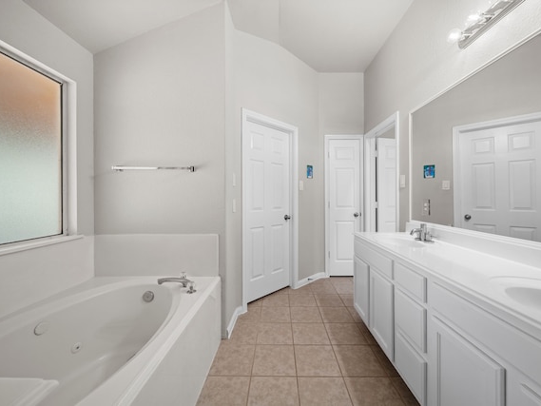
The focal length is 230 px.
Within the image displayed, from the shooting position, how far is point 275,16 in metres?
2.16

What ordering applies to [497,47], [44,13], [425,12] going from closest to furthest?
1. [497,47]
2. [44,13]
3. [425,12]

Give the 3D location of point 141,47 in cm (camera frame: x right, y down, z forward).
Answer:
(-103, -125, 189)

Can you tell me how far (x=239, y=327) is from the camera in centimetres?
203

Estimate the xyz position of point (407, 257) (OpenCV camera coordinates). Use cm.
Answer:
(77, 30, 125)

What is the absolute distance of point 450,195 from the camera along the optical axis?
156 cm

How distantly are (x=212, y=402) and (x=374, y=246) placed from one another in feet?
4.56

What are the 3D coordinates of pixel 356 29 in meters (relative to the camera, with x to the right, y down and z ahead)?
(0.88, -1.77, 2.32)

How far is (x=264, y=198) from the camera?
2.58 meters

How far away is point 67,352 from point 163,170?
125cm

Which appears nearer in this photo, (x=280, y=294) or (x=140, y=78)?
(x=140, y=78)

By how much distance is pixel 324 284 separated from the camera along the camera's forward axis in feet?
9.60

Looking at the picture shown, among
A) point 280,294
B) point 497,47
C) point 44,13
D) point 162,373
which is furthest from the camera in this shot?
point 280,294

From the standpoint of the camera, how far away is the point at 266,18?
218 cm

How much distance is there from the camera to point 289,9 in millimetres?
2085

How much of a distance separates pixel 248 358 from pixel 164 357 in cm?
88

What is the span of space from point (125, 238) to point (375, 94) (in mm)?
3029

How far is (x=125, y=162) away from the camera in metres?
1.90

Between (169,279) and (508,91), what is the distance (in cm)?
226

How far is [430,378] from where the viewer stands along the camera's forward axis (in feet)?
3.39

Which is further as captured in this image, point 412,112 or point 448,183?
point 412,112

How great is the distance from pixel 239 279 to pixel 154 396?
1.41 m

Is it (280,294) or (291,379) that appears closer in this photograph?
(291,379)
